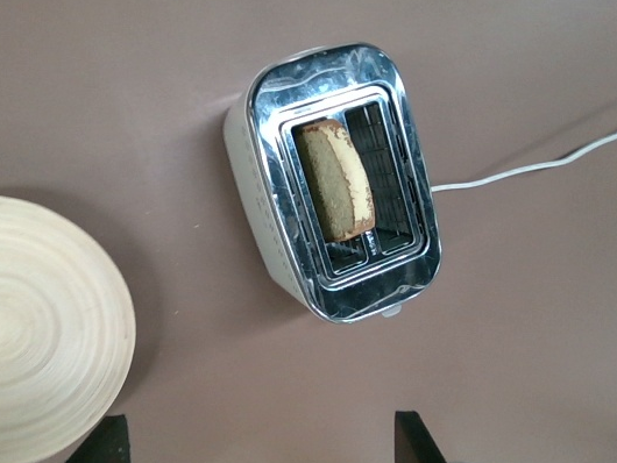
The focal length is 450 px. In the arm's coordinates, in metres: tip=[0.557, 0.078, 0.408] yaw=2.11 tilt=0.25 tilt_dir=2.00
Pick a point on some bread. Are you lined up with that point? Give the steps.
Bread: pixel (330, 158)
Where the gripper would land: (199, 260)
Gap right in the picture ≈ 0.101 m
Gap up in the picture ≈ 0.110 m
Picture right, in the arm's axes = (cos(yaw), sin(yaw)) = (cos(2.11), sin(2.11)) = (-0.513, 0.858)
Picture up, in the arm's axes = (-sin(yaw), cos(yaw)) = (-0.858, -0.513)
Move = gap right × picture right + gap up × picture up = 0.101 × (-0.513, 0.858) + 0.110 × (-0.858, -0.513) = (-0.146, 0.030) m
Target = tip + move = (0.557, 0.078) + (-0.146, 0.030) = (0.411, 0.108) m
Length of the move = √((-0.146)² + 0.030²) = 0.149 m
Lined up (within 0.02 m)? 0.149 ≥ 0.02, so no
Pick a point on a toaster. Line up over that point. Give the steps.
Toaster: pixel (361, 277)
Where the gripper would land: (199, 260)
Gap right in the picture ≈ 0.140 m
Gap up in the picture ≈ 0.002 m
Picture right, in the arm's axes = (cos(yaw), sin(yaw)) = (cos(2.11), sin(2.11)) = (-0.513, 0.858)
Picture up, in the arm's axes = (-sin(yaw), cos(yaw)) = (-0.858, -0.513)
Move = gap right × picture right + gap up × picture up = 0.140 × (-0.513, 0.858) + 0.002 × (-0.858, -0.513) = (-0.074, 0.119) m
Target = tip + move = (0.557, 0.078) + (-0.074, 0.119) = (0.483, 0.197) m
Length of the move = √((-0.074)² + 0.119²) = 0.140 m
Already lined up (within 0.02 m)? 0.140 ≥ 0.02, so no
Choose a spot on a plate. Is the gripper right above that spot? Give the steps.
Plate: pixel (27, 313)
Where the gripper would land: (199, 260)
Gap right in the picture ≈ -0.189 m
Gap up in the picture ≈ -0.044 m
Picture right, in the arm's axes = (cos(yaw), sin(yaw)) = (cos(2.11), sin(2.11)) = (-0.513, 0.858)
Picture up, in the arm's axes = (-sin(yaw), cos(yaw)) = (-0.858, -0.513)
Move = gap right × picture right + gap up × picture up = -0.189 × (-0.513, 0.858) + (-0.044) × (-0.858, -0.513) = (0.135, -0.140) m
Target = tip + move = (0.557, 0.078) + (0.135, -0.140) = (0.692, -0.062) m
Length of the move = √(0.135² + (-0.140)²) = 0.194 m
Lined up (within 0.02 m)? 0.194 ≥ 0.02, so no
